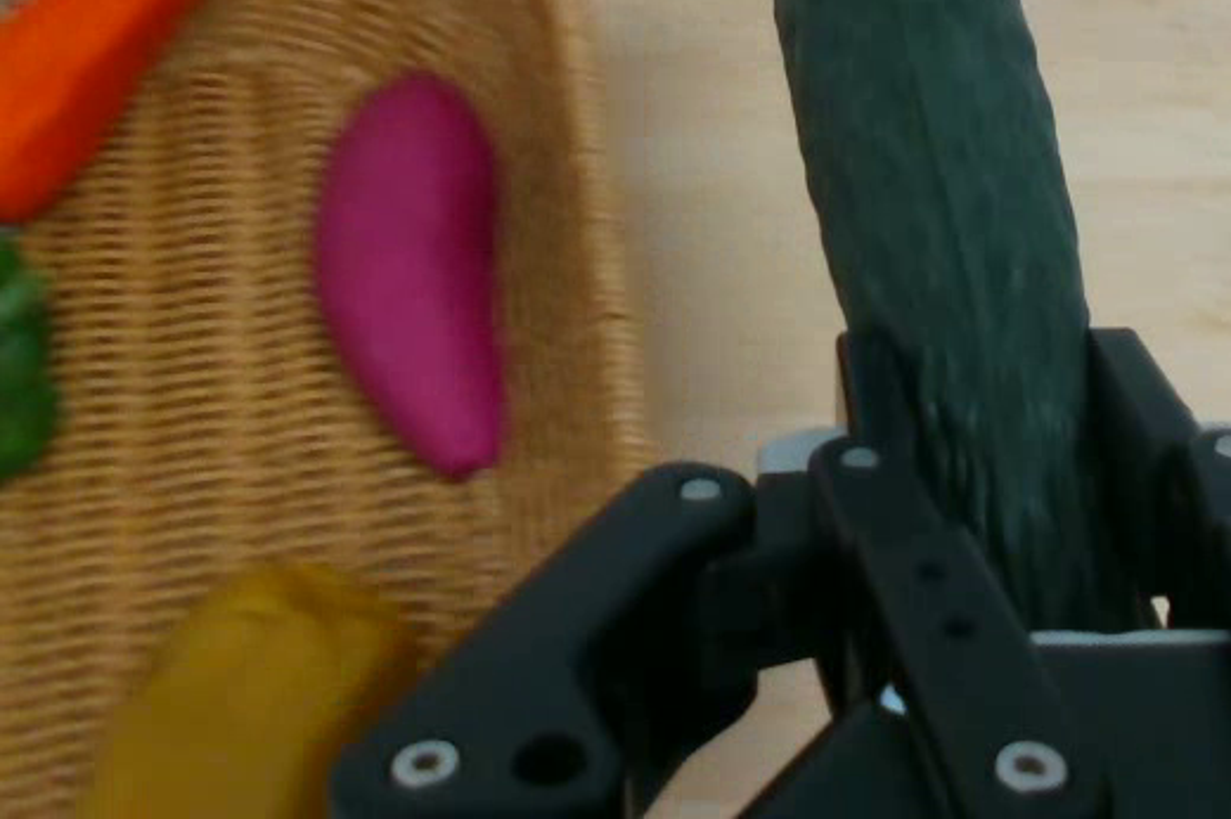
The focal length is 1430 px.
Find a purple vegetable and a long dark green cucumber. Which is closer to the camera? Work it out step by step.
Purple vegetable: at (413, 192), depth: about 37.0 cm
Long dark green cucumber: at (924, 110), depth: about 18.6 cm
Comparison: 18.6 < 37.0
Closer: long dark green cucumber
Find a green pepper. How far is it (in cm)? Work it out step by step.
Location: (29, 398)
Edges: (29, 273), (29, 465)
Span in the image = 465 - 273 = 192 px
Actual span: about 5.1 cm
Distance from the camera = focal length * actual span / span in the image = 1430 * 5.1 / 192 = 38.0 cm
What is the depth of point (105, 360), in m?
0.40
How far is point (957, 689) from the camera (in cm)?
10.3
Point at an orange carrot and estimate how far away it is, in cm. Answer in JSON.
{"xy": [98, 24], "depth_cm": 39.7}
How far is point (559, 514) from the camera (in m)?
0.35
